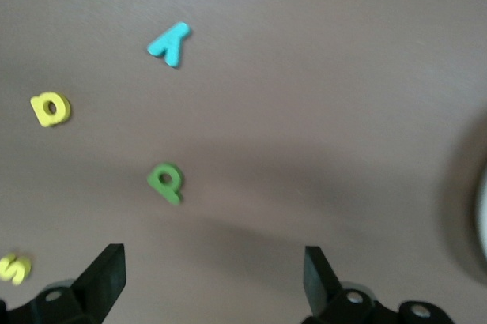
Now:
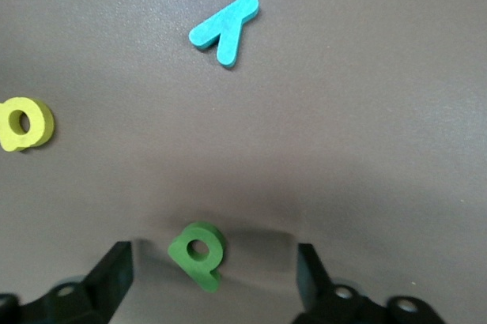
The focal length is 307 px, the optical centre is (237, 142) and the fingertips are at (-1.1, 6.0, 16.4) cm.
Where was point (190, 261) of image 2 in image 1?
[162, 186]
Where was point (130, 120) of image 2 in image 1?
[118, 103]
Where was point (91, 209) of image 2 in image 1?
[98, 159]
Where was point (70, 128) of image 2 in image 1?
[80, 109]
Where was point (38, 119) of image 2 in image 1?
[61, 106]
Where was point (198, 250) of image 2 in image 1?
[165, 179]
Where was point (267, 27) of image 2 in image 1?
[196, 41]
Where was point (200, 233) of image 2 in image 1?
[166, 169]
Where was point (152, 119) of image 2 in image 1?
[131, 102]
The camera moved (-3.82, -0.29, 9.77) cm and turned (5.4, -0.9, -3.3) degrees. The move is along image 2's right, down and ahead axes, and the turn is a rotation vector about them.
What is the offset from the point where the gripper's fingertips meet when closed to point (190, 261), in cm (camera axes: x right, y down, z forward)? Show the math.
Same point in image 1: (162, 186)
Lens distortion: small
With the camera's turn undone = (162, 186) rotated by (-5.4, 0.9, 3.3) degrees = (163, 211)
Disparity in y = 211 − 261 = -50 px
Pixels from centre = 211 − 142 = 69 px
Depth = (focal length × move down − pixels from centre × move ahead) / disparity = (307 × (-0.29) − 69 × 9.77) / (-50) = (-89.03 − 674.13) / (-50) = -763.16 / (-50) = 15.3 cm
Right of the camera = (x − centre x) × depth / focal length = (190 − 237) × 15.3 / 307 = -2.3 cm
Down from the camera = (y − centre y) × depth / focal length = (261 − 142) × 15.3 / 307 = 5.9 cm
From the fingertips = (right, down, depth) − fingertips = (-2.3, 5.9, 15.3) − (-1.1, 6.0, 16.4) = (-1.2, -0.1, -1.1) cm
If I closed now, would that point be between the fingertips? yes
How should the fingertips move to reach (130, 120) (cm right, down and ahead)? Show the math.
Same point in image 1: (118, 103)
Lens distortion: small
With the camera's turn undone = (118, 103) rotated by (-5.4, 0.9, 3.3) degrees = (126, 126)
Disparity in y = 126 − 120 = 6 px, too small to triangulate
Depth ≈ 15.2 cm
Right of the camera = (x − centre x) × depth / focal length = (130 − 237) × 15.2 / 307 = -5.3 cm
Down from the camera = (y − centre y) × depth / focal length = (120 − 142) × 15.2 / 307 = -1.1 cm
From the fingertips = (right, down, depth) − fingertips = (-5.3, -1.1, 15.2) − (-1.1, 6.0, 16.4) = (-4.2, -7.1, -1.2) cm
If I closed now, would that point be between the fingertips? no
